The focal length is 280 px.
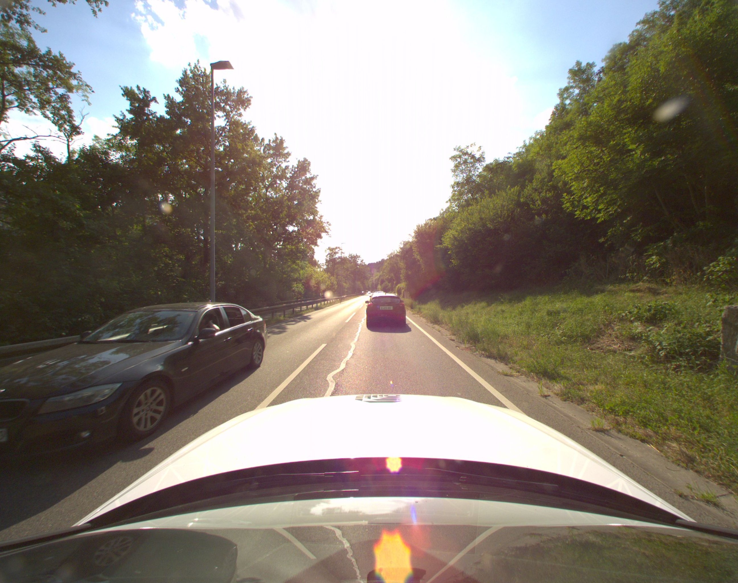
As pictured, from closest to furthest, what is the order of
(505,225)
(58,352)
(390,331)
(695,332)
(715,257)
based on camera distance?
(695,332), (58,352), (715,257), (390,331), (505,225)

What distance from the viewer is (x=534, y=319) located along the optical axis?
8.37 meters

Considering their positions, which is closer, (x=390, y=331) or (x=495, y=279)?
(x=390, y=331)

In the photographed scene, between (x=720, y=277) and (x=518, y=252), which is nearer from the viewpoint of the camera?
(x=720, y=277)

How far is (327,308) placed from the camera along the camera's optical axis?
26797mm

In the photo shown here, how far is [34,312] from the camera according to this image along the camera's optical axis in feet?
26.2

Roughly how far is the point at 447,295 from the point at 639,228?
1358 centimetres

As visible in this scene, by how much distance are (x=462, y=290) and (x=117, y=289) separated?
19.5 m

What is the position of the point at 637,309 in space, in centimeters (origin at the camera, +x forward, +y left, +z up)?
(587, -558, -40)

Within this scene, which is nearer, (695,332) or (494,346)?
(695,332)

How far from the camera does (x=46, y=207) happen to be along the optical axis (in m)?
7.98

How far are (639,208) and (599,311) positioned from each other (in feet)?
16.0

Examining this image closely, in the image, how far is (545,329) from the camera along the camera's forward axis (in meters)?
7.44

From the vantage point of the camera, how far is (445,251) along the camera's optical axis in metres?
21.0

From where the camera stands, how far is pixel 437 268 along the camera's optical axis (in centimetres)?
2400

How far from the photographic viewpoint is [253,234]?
17625 mm

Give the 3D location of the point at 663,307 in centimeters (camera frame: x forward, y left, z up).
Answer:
(544, -571, -35)

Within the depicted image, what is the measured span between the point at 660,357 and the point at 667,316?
54.7 inches

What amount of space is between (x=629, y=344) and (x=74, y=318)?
14.3 m

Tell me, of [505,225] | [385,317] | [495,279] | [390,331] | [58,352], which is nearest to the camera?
[58,352]

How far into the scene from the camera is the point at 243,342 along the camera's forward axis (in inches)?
209

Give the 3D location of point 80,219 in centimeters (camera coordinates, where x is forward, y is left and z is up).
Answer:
(952, 1012, 238)

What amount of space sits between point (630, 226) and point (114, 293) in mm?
17179
